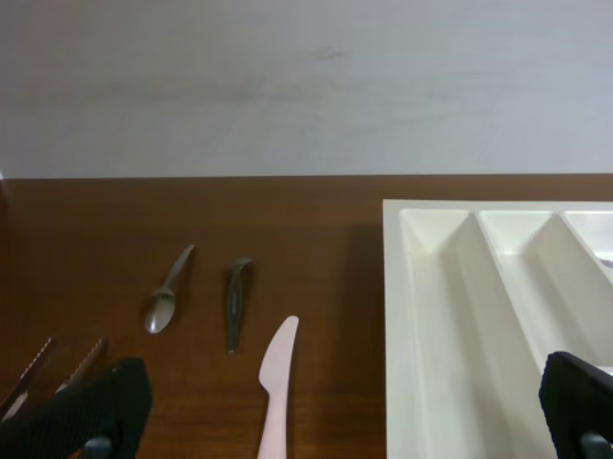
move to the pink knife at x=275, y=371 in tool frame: Left: 2.1 inches, down: 6.1 inches, forward: 6.2 inches.
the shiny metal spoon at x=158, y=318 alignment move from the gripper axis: Left: 6.3 inches, down: 5.9 inches.
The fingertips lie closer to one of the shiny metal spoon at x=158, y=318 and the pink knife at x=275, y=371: the pink knife.
